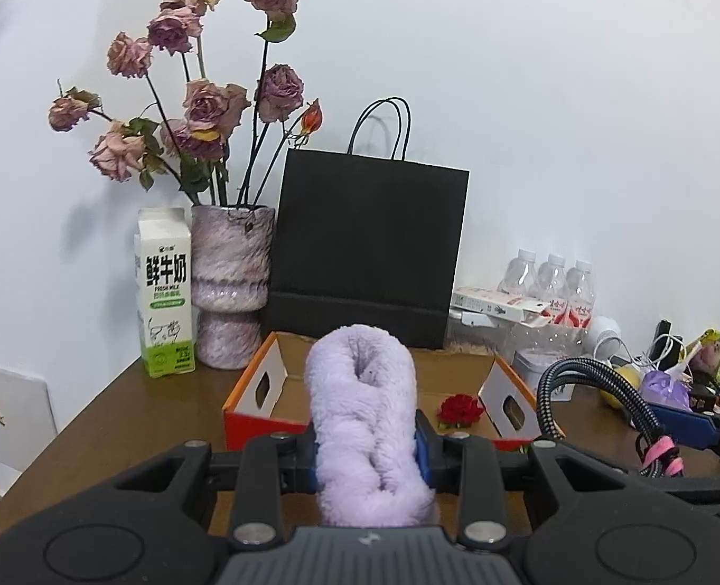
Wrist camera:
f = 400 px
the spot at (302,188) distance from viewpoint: 527 millimetres
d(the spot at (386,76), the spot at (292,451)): 644 millimetres
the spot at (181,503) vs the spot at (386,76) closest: the spot at (181,503)
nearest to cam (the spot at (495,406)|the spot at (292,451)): the spot at (292,451)
